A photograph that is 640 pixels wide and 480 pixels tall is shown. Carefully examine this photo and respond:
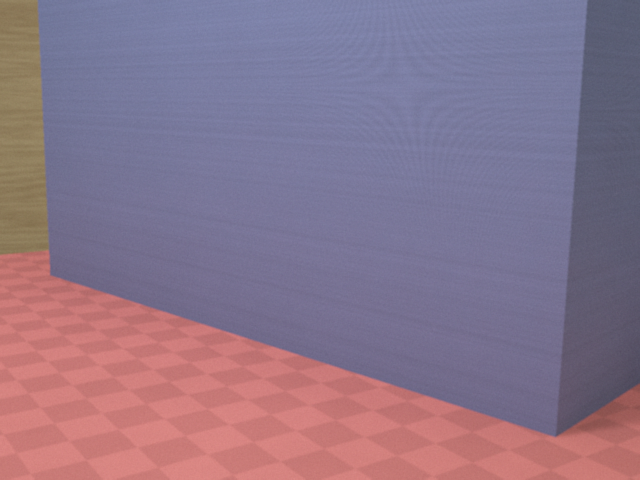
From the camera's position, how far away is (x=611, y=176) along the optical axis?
31.7 cm

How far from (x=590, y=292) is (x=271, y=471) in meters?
0.146

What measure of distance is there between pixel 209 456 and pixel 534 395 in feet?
0.428

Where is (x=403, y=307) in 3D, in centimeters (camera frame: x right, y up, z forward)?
(3.8, -3.1, 35.5)

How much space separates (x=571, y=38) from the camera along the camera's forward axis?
0.287m

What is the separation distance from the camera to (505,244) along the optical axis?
12.43 inches

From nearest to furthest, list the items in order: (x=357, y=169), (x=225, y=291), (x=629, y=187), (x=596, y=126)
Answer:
(x=596, y=126), (x=629, y=187), (x=357, y=169), (x=225, y=291)

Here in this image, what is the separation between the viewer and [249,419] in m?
0.323

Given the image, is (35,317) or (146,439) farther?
(35,317)

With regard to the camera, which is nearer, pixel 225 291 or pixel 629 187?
pixel 629 187

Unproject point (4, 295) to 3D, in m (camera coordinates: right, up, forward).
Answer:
(-0.208, -0.037, 0.518)

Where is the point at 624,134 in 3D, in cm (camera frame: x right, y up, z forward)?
(12.5, 4.3, 32.1)

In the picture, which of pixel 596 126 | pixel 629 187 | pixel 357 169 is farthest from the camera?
pixel 357 169

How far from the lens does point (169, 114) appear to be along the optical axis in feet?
1.500

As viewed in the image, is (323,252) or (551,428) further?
(323,252)

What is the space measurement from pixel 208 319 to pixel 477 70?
221 mm

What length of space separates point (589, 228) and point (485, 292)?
0.049 metres

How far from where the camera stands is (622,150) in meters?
0.322

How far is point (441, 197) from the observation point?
0.334 m

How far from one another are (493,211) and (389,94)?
0.236ft

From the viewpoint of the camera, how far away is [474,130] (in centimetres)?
31.9

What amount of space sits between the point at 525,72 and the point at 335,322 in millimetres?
152

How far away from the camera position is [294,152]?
1.282ft
